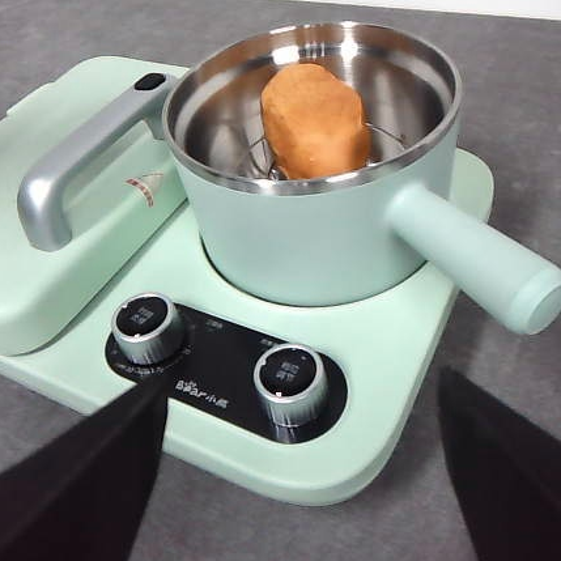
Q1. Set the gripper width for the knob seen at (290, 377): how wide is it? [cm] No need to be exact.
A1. 3 cm.

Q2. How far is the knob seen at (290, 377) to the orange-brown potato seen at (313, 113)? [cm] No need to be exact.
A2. 14 cm.

